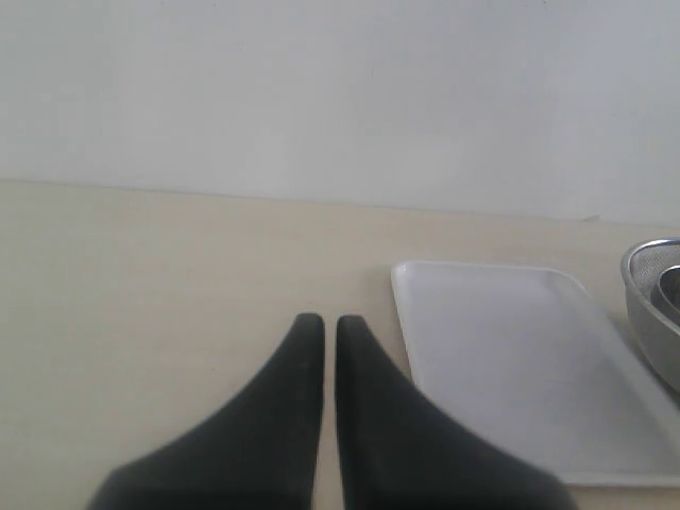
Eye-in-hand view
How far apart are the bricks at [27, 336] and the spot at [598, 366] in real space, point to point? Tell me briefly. I can't tell, because I don't see any bricks.
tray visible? yes
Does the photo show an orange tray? no
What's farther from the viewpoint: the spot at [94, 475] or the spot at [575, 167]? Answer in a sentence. As for the spot at [94, 475] and the spot at [575, 167], the farther away is the spot at [575, 167].
